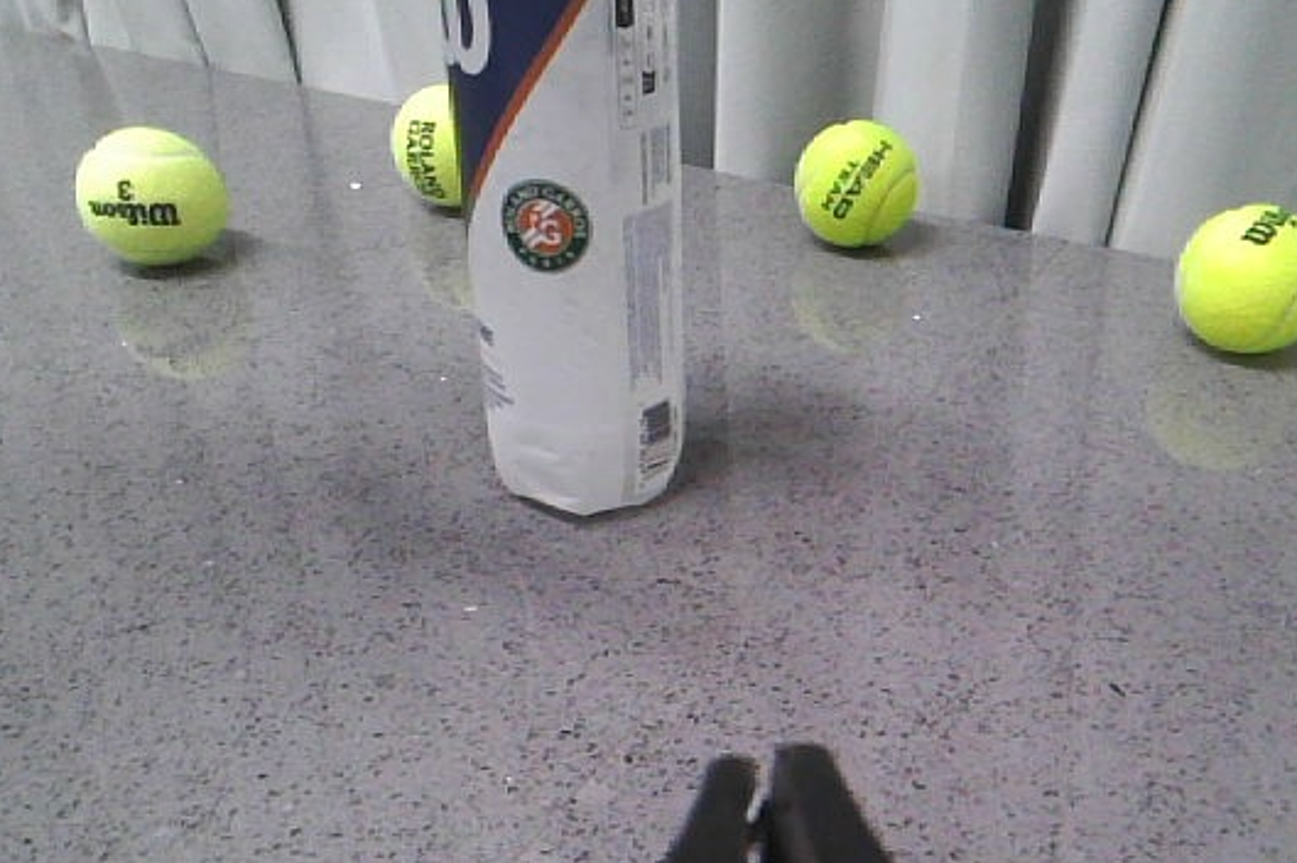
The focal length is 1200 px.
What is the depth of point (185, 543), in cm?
43.2
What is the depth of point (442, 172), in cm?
67.5
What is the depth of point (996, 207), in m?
0.714
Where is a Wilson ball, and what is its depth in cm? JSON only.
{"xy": [854, 180], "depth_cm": 63.2}
